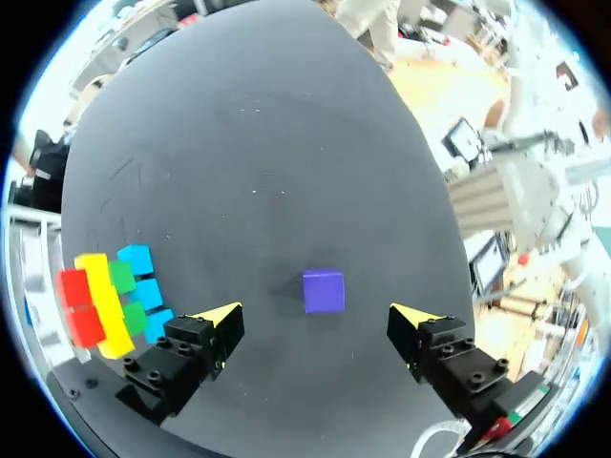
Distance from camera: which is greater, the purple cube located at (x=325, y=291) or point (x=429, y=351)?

The purple cube located at (x=325, y=291)

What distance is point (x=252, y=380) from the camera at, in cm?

Around 16.2cm

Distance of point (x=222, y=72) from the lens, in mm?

Around 183mm

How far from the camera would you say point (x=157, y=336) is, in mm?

Around 131mm

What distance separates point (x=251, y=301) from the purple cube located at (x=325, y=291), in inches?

Around 2.9in

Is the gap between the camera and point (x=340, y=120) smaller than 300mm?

Yes

